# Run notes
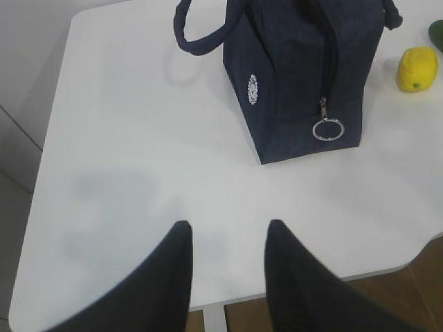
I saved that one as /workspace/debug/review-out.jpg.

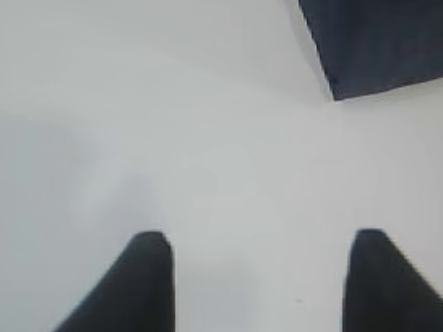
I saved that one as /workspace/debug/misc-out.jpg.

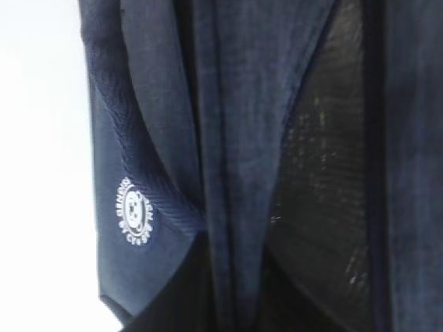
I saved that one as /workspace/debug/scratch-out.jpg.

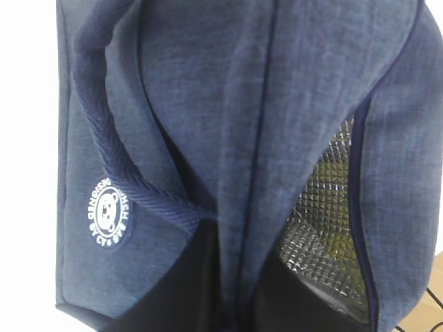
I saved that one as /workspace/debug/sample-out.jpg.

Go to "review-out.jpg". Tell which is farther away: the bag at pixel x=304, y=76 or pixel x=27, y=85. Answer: The farther one is pixel x=27, y=85.
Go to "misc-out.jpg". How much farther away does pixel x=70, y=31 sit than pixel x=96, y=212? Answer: Looks like 6.9 cm.
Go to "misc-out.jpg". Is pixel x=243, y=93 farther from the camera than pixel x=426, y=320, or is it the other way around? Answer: I think pixel x=243, y=93.
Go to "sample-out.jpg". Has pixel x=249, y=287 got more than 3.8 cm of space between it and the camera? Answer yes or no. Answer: yes
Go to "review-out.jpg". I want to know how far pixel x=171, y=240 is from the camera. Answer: Close to 10.1 cm.
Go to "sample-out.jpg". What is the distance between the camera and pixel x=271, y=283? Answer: That's 8.0 cm.
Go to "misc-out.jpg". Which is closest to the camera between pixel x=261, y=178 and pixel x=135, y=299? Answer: Pixel x=135, y=299, I think.
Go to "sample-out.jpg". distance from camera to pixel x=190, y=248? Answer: 9.6 cm, roughly.
